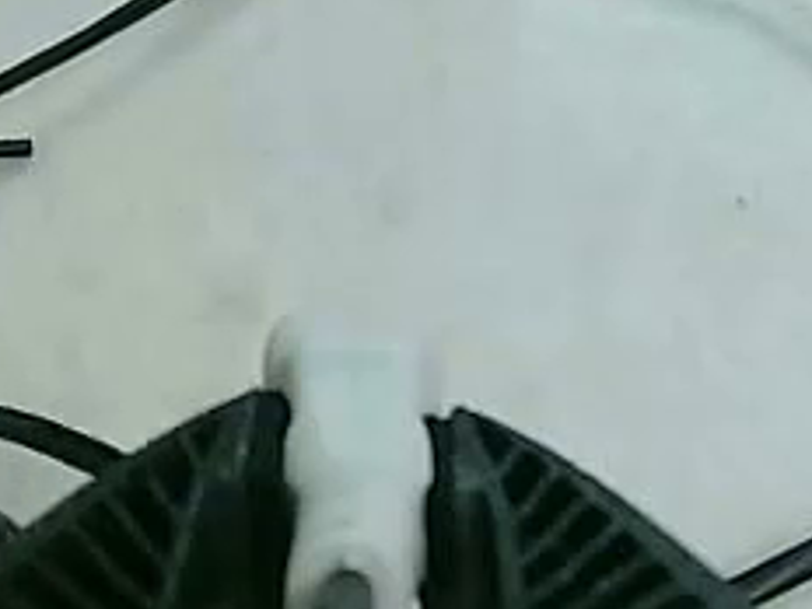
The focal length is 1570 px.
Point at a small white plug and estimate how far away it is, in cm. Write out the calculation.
Position in the image: (355, 449)
Edges: (295, 495), (425, 495)
Apparent size = 425 − 295 = 130 px
Real size ≈ 1.0 cm
Depth = focal length × real size ÷ apparent size = 1570 × 1.0 ÷ 130 = 12.1 cm
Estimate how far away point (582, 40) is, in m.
0.297
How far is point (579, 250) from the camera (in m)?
0.271
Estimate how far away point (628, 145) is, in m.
0.283
